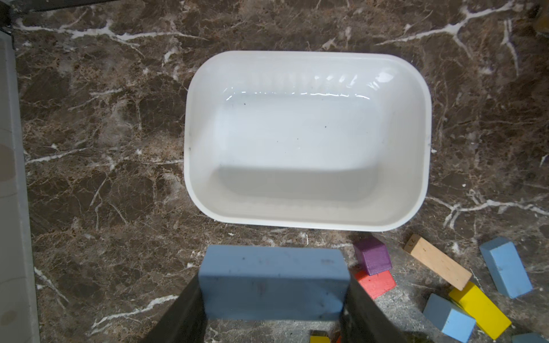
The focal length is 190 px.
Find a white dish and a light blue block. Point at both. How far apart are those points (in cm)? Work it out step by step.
White dish: pixel (307, 129), depth ≈ 25.3 cm
Light blue block: pixel (258, 282), depth ≈ 7.8 cm
Gap across the image ≈ 10.7 cm
Depth gap = 25.3 - 7.8 = 17.5 cm
Distance = √(gap across the image² + depth gap²) = √(10.7² + 17.5²) = 20.5 cm
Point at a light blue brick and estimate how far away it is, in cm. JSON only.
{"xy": [445, 315], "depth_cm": 22.4}
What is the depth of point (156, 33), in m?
0.27
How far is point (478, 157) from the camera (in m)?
0.25
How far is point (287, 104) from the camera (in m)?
0.25
